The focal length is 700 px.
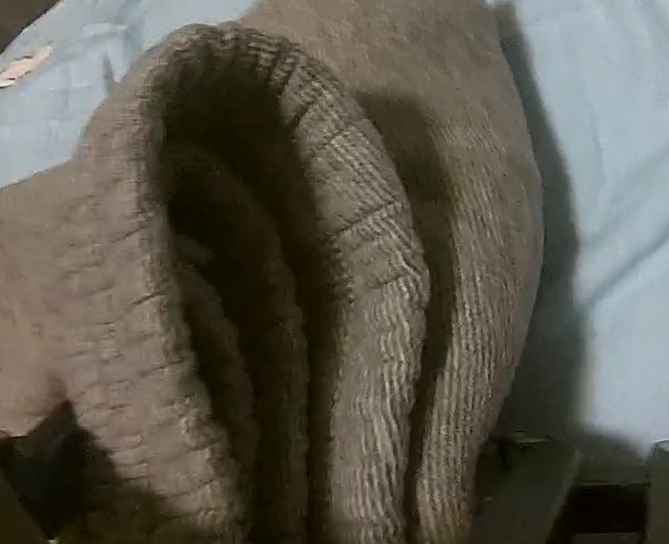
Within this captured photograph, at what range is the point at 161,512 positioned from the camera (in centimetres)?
9.1

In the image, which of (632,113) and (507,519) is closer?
(507,519)

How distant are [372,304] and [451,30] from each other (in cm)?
6.7

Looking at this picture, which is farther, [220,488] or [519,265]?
[519,265]

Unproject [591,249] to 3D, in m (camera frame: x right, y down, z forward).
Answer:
(0.057, -0.005, 0.149)

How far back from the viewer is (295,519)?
100 millimetres

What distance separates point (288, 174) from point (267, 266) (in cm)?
1.4

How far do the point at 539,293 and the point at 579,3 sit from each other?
0.084 m

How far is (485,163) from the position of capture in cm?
11.8

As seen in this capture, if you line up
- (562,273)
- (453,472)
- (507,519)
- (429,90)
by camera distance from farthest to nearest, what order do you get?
(562,273) → (429,90) → (453,472) → (507,519)

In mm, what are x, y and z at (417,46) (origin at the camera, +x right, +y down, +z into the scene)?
(17, -45, 134)

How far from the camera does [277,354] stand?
10.5 cm

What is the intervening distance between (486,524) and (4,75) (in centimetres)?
46.3

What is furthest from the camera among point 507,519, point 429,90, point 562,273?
point 562,273

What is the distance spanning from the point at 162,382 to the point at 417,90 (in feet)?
0.241

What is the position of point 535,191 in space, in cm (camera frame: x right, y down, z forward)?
(3.6, -1.4, 12.1)

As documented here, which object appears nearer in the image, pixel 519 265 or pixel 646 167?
pixel 519 265

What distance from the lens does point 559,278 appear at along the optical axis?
150 millimetres

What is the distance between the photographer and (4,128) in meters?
0.368

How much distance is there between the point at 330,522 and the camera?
0.098 m

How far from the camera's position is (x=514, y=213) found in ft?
0.378

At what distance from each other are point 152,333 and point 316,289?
2.8 cm

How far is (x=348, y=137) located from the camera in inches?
4.03
